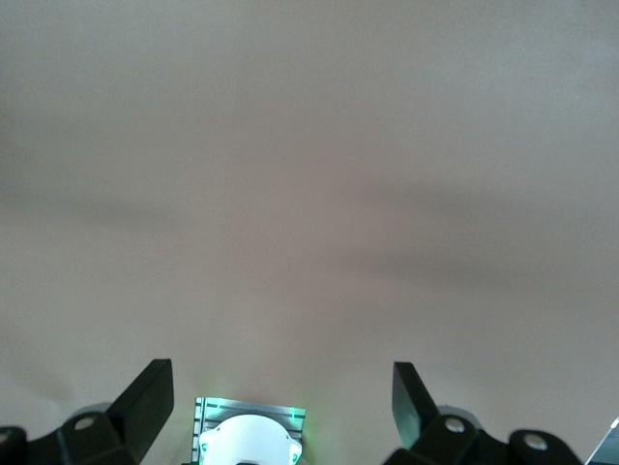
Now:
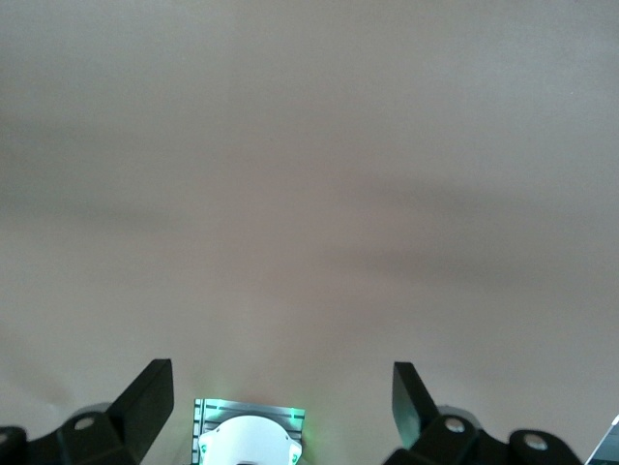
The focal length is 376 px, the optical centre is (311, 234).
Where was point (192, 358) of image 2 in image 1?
[194, 358]
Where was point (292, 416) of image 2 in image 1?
[293, 415]
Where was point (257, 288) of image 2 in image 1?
[260, 288]
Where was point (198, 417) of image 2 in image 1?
[199, 415]
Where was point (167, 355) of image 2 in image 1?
[168, 354]
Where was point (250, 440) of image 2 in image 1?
[250, 439]
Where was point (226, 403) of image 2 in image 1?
[227, 402]
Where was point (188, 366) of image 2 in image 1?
[189, 365]
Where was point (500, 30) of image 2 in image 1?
[507, 33]
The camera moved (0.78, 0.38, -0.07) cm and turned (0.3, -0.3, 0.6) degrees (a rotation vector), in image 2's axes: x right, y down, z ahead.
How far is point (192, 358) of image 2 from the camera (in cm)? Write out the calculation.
Same point in image 1: (194, 358)
Lens distortion: small
Without the rotation = (194, 358) rotated by (-0.3, 0.3, -0.6) degrees = (197, 361)
Parallax in x = 197 - 192 = 5 px, too small to triangulate
Depth ≈ 60.1 cm
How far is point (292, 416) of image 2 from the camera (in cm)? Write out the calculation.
Same point in image 1: (293, 415)
Lens distortion: small
Without the rotation = (293, 415) rotated by (-0.3, 0.3, -0.6) degrees = (297, 418)
Parallax in x = 297 - 292 = 5 px, too small to triangulate
Depth ≈ 65.4 cm
